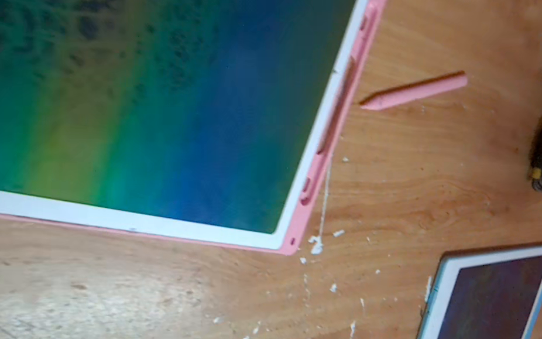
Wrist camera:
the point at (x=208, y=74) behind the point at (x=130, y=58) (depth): 2.7 centimeters
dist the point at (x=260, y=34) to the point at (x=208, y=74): 3.6 centimeters
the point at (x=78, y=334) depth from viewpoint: 18.8 centimeters
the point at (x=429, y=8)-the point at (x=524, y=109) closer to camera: the point at (x=429, y=8)
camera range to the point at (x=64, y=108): 15.2 centimeters
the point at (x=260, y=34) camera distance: 20.5 centimeters
